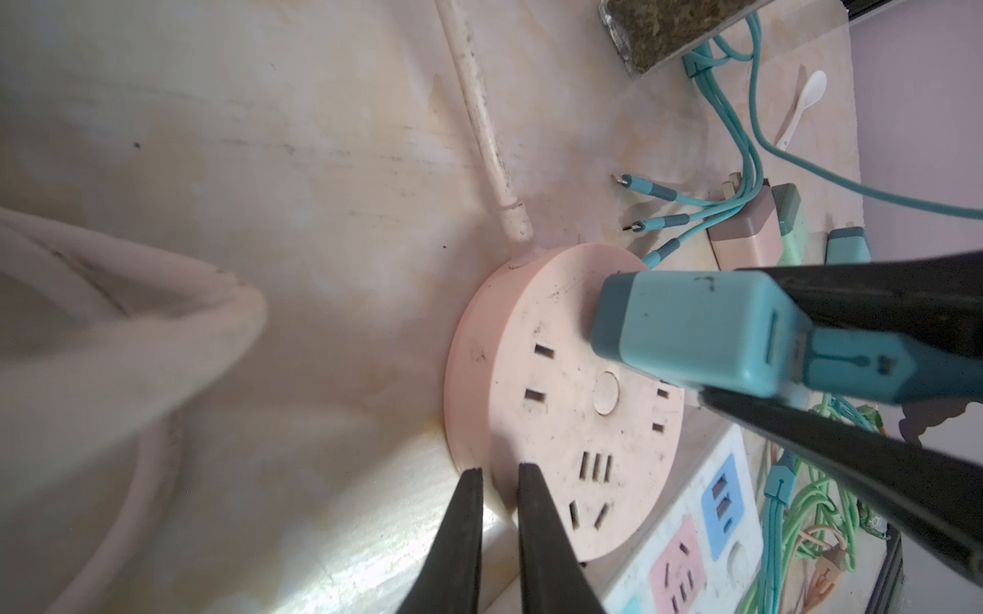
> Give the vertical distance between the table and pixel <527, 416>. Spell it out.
three centimetres
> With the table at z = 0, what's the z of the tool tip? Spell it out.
three centimetres
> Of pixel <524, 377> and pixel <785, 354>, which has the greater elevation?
pixel <785, 354>
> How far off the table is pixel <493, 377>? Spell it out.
three centimetres
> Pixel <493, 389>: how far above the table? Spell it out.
three centimetres
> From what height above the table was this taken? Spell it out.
eleven centimetres
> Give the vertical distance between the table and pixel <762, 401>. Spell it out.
seven centimetres
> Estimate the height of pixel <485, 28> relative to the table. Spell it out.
zero centimetres
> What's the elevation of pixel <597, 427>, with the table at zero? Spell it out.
three centimetres
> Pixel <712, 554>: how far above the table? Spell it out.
three centimetres
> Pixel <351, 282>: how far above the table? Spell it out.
zero centimetres
